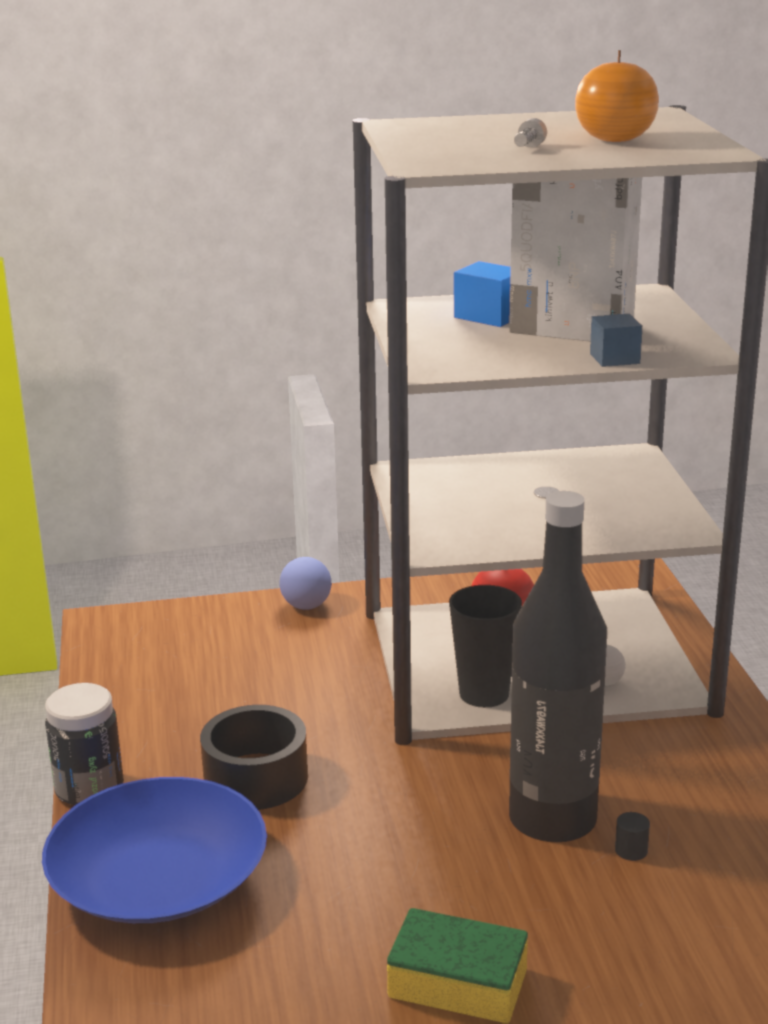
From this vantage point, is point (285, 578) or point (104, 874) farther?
point (285, 578)

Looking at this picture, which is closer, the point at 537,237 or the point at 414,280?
the point at 537,237

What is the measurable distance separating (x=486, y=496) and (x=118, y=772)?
43.4 cm

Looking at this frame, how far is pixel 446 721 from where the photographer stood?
1.39m

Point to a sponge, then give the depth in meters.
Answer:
(458, 964), 1.056 meters

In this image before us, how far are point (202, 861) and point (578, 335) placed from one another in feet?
1.84

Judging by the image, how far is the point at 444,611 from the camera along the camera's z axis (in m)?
1.58

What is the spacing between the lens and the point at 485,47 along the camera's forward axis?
3416mm

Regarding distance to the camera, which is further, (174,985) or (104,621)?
(104,621)

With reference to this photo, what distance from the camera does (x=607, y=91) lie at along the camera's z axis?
47.70 inches

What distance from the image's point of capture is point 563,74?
11.426 ft

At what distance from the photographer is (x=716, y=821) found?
1258 mm

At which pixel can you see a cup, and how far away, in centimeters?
[484,642], 136.7 centimeters

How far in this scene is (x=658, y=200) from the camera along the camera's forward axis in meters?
3.67

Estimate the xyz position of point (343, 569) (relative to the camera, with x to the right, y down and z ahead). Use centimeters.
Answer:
(-10.1, 14.3, 367.5)

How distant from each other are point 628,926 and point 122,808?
0.43 m

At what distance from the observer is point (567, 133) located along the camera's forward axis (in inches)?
50.74

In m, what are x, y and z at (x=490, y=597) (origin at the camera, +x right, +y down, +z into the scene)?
(0.102, 0.082, 1.416)

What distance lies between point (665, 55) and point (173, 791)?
108.26 inches
